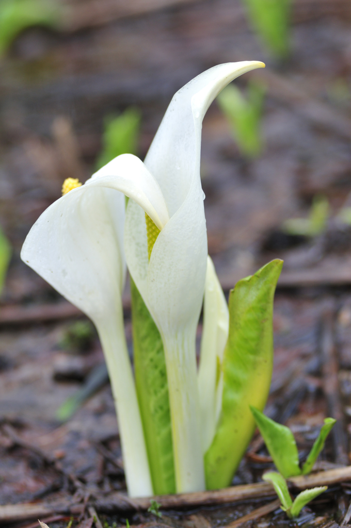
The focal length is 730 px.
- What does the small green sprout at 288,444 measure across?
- 0.034m.
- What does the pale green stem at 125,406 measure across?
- 0.010m.
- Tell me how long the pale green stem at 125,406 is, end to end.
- 0.078m.
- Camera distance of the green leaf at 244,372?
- 0.304m.
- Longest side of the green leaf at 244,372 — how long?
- 0.094m.
